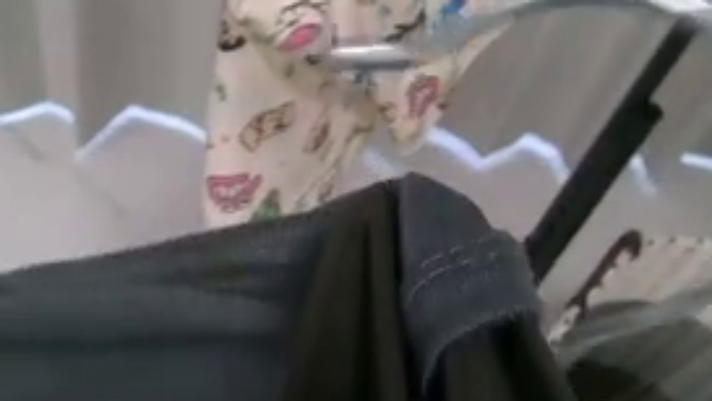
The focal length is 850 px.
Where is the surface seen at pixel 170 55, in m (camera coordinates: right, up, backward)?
(-0.327, 0.253, -1.488)

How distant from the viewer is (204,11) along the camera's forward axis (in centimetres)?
140.5

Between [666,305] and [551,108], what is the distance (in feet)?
1.969

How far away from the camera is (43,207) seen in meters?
1.432

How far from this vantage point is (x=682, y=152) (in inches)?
73.17

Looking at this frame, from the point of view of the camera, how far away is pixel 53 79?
1490 millimetres

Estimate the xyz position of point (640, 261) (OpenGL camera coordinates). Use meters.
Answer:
(0.380, -0.084, -1.145)

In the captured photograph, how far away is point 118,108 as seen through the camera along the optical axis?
155.6 centimetres

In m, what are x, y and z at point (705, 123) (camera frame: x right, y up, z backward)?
(0.729, 0.159, -1.798)

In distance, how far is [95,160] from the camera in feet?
4.973

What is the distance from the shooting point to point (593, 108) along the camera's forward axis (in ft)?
5.618

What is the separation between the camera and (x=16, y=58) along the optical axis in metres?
1.450

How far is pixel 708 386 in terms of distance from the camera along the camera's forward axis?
4.154ft
